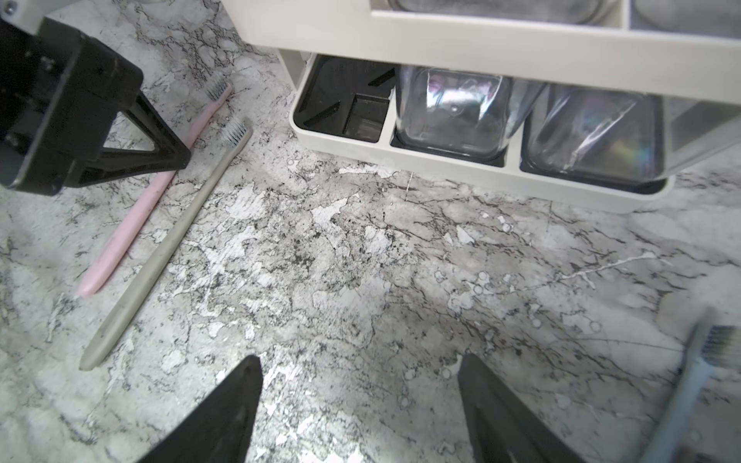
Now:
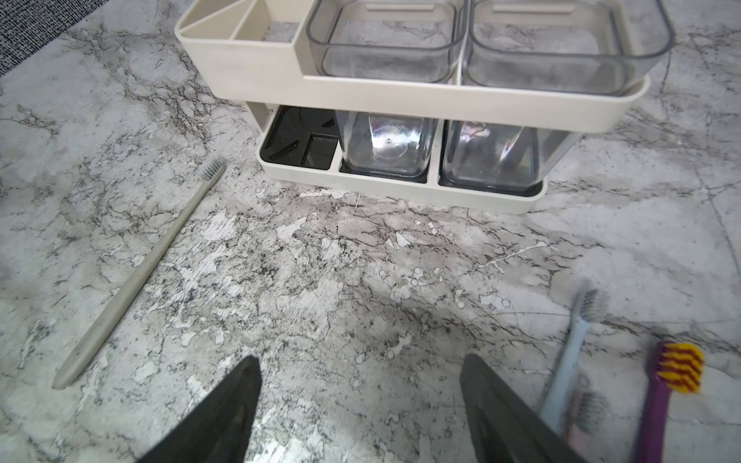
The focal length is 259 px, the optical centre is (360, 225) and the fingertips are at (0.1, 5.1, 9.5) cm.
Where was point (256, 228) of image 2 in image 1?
[288, 208]
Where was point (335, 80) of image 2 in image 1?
[418, 15]
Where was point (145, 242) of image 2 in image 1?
[166, 216]
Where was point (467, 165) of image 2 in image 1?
[562, 147]
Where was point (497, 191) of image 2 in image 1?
[599, 183]
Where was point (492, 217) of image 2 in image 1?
[583, 215]
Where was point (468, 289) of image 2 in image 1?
[547, 305]
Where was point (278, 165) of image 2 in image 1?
[315, 133]
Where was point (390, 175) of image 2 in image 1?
[455, 154]
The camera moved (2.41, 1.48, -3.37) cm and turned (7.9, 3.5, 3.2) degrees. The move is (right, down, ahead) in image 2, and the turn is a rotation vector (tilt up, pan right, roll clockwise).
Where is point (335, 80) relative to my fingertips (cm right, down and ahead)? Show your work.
Same point in image 1: (418, 15)
Lens distortion: small
With the camera's turn undone = (418, 15) rotated by (-7.9, -3.5, -3.2) degrees = (387, 68)
Disparity in x = 387 − 335 = 52 px
Pixels from centre = 387 − 360 = 27 px
Depth = (focal length × move right − pixels from centre × move ahead) ÷ disparity = (259 × 2.41 − 27 × (-3.37)) ÷ 52 = (624.19 − (-90.99)) ÷ 52 = 715.18 ÷ 52 = 13.8 cm
Right of the camera ≈ -1.4 cm
Down from the camera ≈ -7.2 cm
From the fingertips = (right, down, depth) − fingertips = (-1.4, -7.2, 13.8) − (0.1, 5.1, 9.5) = (-1.5, -12.3, 4.3) cm
Between the fingers? no
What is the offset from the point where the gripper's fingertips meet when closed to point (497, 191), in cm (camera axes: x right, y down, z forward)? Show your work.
Same point in image 1: (599, 183)
Lens distortion: small
With the camera's turn undone = (599, 183) rotated by (-7.9, -3.5, -3.2) degrees = (566, 208)
Disparity in x = 566 − 497 = 69 px
Pixels from centre = 566 − 360 = 206 px
Depth = (focal length × move right − pixels from centre × move ahead) ÷ disparity = (259 × 2.41 − 206 × (-3.37)) ÷ 69 = (624.19 − (-694.22)) ÷ 69 = 1318.41 ÷ 69 = 19.1 cm
Right of the camera ≈ 10.1 cm
Down from the camera ≈ -2.3 cm
From the fingertips = (right, down, depth) − fingertips = (10.1, -2.3, 19.1) − (0.1, 5.1, 9.5) = (10.0, -7.4, 9.6) cm
Between the fingers? no
